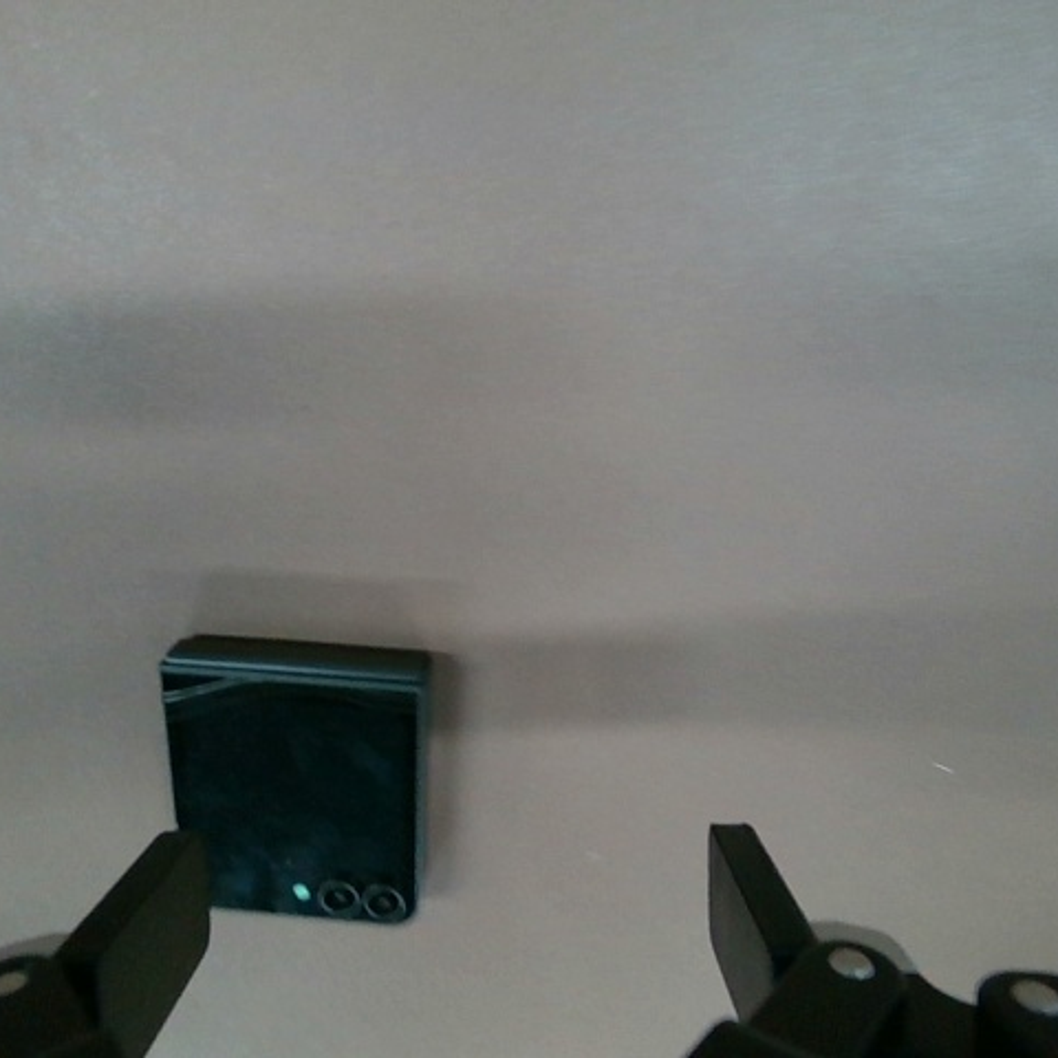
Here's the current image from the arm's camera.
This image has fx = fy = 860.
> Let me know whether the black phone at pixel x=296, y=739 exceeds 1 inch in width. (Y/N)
Y
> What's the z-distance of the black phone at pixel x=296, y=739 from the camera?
about 22.4 centimeters
